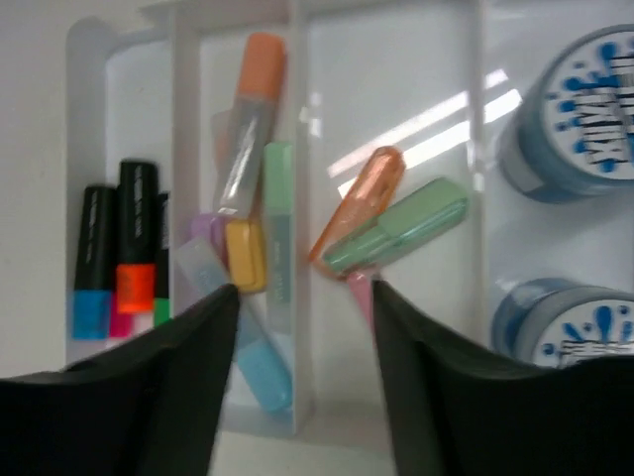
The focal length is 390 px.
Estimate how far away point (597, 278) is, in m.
0.213
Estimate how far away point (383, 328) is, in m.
0.122
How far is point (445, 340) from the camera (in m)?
0.088
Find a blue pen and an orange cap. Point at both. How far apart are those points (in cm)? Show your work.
Blue pen: pixel (263, 367), depth: about 24.2 cm
Orange cap: pixel (264, 52), depth: about 24.4 cm
Difference in the image plane: about 19.7 cm
Depth difference = 24.4 - 24.2 = 0.2 cm
Straight-line distance = sqrt(difference in the image plane^2 + depth difference^2) = sqrt(19.7^2 + 0.2^2) = 19.7 cm
